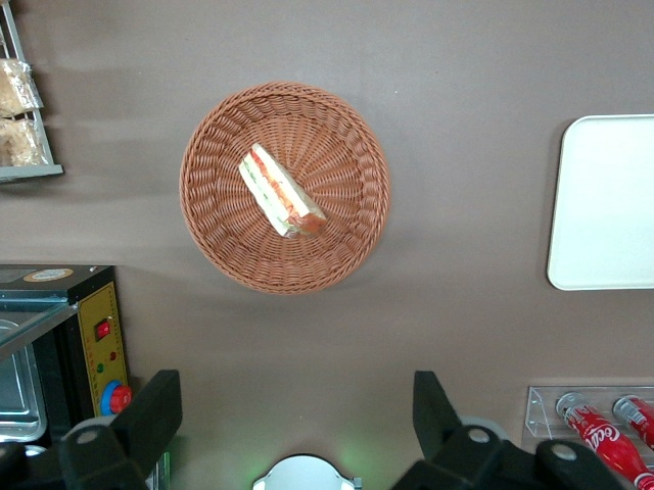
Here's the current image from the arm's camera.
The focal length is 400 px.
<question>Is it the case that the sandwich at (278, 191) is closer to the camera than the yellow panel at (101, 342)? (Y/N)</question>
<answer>Y</answer>
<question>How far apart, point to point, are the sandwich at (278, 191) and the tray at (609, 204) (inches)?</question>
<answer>about 19.7 in</answer>
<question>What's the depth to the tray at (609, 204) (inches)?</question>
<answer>about 23.7 in</answer>
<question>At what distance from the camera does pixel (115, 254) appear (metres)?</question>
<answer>about 0.633 m</answer>
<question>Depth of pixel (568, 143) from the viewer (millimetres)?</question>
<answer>about 577 mm</answer>
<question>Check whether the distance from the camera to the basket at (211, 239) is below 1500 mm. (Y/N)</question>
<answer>Y</answer>
